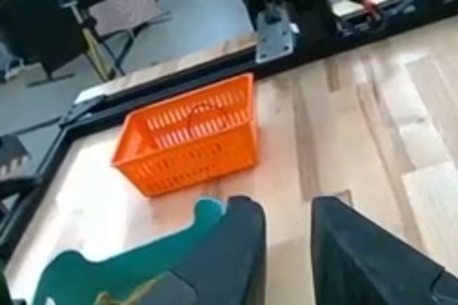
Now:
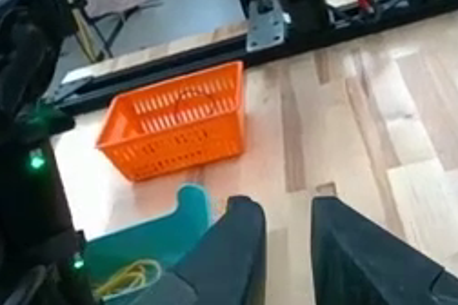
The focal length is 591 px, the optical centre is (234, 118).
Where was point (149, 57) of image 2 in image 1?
[160, 73]
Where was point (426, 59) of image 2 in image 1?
[435, 62]
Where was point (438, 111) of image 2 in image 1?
[450, 114]
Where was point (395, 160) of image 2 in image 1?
[409, 165]
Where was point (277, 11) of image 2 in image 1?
[284, 22]
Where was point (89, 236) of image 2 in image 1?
[106, 254]
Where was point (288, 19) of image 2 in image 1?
[295, 29]
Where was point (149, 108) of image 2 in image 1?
[163, 123]
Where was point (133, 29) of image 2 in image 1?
[144, 46]
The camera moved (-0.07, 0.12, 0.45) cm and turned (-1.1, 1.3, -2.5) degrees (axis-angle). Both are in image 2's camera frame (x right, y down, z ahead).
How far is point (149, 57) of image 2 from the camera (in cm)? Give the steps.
Match in image 1: (160, 73)
Lens distortion: small
Without the rotation = (160, 73) rotated by (1.1, -1.3, 2.5) degrees = (148, 58)
Disparity in x = 148 − 149 = -1 px, too small to triangulate
Estimated depth ≈ 88.4 cm
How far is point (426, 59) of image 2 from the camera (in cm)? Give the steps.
Match in image 1: (435, 62)
Lens distortion: small
Without the rotation = (435, 62) rotated by (1.1, -1.3, 2.5) degrees = (423, 59)
Disparity in x = 423 − 426 = -3 px, too small to triangulate
Estimated depth ≈ 63.5 cm
